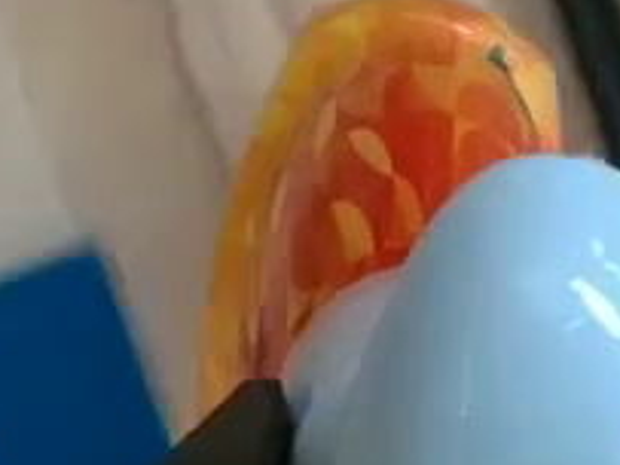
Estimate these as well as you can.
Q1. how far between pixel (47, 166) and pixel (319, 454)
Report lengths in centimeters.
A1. 28.4

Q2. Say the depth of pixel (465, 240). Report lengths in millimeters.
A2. 81

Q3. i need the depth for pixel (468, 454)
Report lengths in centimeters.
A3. 7.3

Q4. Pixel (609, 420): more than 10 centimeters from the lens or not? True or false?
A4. false

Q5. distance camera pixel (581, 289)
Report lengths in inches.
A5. 2.9

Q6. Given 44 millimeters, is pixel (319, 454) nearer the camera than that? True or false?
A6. false

